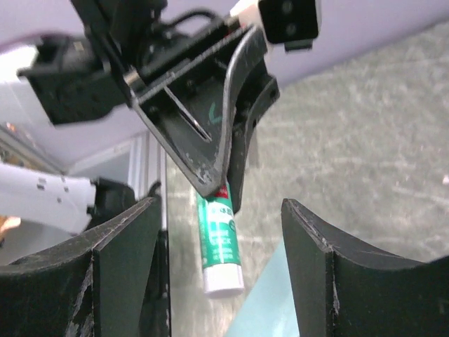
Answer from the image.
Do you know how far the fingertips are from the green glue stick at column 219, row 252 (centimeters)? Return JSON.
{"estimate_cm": 2.2}
